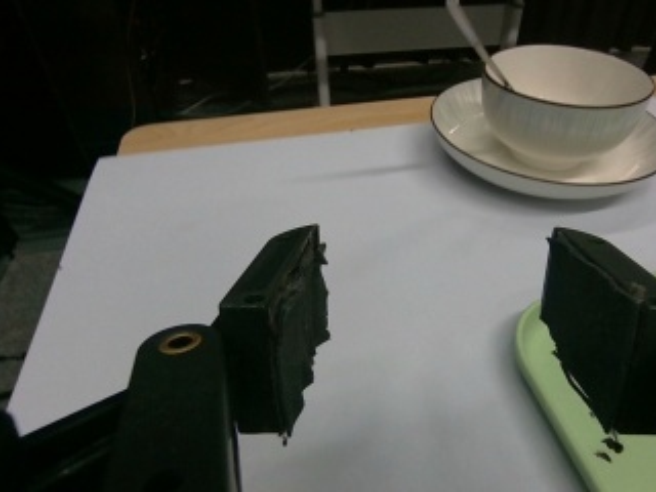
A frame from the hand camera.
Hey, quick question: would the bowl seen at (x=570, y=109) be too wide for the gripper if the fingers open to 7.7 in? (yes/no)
no
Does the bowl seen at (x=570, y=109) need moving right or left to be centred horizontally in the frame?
left
